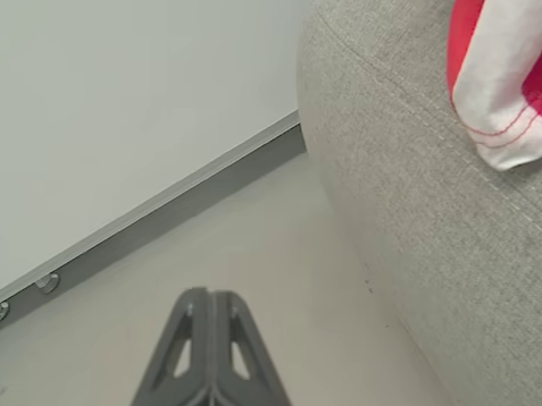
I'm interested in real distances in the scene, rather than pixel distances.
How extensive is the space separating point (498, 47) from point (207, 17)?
49.9cm

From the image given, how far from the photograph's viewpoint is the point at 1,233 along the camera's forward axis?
2.338 feet

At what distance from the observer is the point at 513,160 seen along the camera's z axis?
0.712 ft

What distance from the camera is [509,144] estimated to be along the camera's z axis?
0.213m

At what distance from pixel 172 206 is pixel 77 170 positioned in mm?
190

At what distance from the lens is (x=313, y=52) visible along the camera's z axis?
1.264 ft

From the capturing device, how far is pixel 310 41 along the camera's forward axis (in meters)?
0.388

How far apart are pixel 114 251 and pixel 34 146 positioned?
0.770 ft

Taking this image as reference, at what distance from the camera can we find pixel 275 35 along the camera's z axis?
692 millimetres

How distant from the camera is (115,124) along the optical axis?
682mm

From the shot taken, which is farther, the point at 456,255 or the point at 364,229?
the point at 364,229

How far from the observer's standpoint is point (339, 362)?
570 mm

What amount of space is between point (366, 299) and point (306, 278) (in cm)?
8.3

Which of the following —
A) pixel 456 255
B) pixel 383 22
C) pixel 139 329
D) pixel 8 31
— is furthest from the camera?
pixel 139 329

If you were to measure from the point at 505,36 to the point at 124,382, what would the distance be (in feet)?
1.945

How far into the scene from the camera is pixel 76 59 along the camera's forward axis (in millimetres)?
624

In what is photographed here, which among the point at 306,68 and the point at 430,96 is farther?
the point at 306,68

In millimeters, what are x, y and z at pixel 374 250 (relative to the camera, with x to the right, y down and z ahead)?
(63, 30, 355)

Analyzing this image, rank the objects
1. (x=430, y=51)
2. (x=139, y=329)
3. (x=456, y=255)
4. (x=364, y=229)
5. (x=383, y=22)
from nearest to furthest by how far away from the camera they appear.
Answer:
(x=456, y=255) < (x=430, y=51) < (x=383, y=22) < (x=364, y=229) < (x=139, y=329)

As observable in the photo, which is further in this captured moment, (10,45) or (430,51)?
(10,45)

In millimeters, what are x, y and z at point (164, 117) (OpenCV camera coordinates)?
(-134, -107, 699)

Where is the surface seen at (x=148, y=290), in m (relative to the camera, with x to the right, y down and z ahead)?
(-0.169, 0.122, 0.752)

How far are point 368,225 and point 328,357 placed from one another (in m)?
0.276
